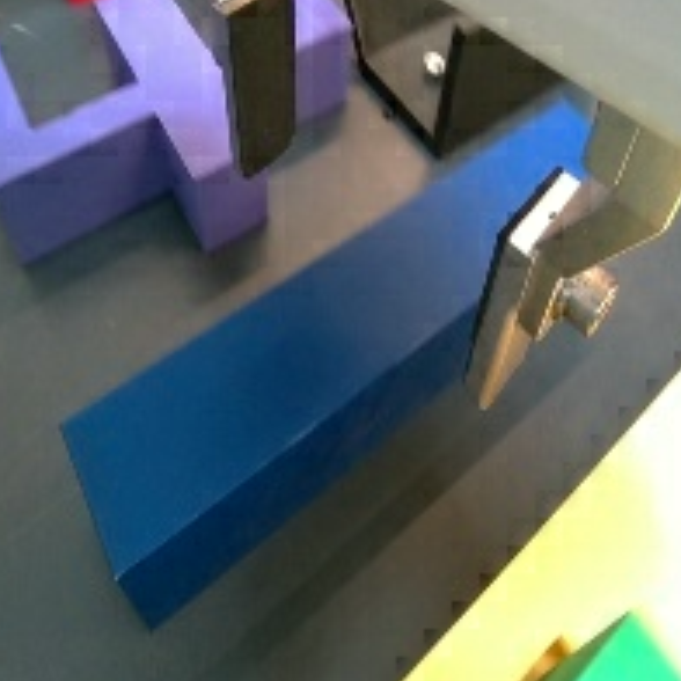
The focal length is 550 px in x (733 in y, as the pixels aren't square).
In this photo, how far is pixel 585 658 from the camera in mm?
86

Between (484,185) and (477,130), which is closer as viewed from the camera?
(484,185)

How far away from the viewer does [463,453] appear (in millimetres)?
185

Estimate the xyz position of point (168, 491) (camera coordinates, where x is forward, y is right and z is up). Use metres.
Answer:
(0.133, -0.043, -0.028)

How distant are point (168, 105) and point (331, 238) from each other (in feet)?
0.243

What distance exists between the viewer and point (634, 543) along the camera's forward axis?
0.118 metres

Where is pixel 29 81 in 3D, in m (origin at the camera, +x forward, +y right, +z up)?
(0.257, -0.149, 0.093)

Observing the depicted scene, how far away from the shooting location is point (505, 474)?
183 mm

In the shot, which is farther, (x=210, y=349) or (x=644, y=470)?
(x=210, y=349)

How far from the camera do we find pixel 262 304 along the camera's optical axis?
0.161 metres

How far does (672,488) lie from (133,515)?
0.416 feet

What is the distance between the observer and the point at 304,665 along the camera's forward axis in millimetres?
152

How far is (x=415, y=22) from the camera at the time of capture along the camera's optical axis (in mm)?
284

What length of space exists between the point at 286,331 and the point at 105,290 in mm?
89

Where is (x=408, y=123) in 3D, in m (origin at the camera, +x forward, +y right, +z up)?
(0.260, 0.032, 0.077)

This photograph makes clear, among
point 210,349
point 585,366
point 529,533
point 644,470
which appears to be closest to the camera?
point 644,470

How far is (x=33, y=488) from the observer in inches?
6.65

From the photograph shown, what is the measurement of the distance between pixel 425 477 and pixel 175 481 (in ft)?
0.274

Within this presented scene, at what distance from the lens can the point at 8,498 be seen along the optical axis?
16.7 cm

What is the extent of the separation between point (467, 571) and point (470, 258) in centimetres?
7.4

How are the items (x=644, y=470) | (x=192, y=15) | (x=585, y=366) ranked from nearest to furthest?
(x=644, y=470)
(x=585, y=366)
(x=192, y=15)

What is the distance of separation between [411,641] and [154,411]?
8.8cm
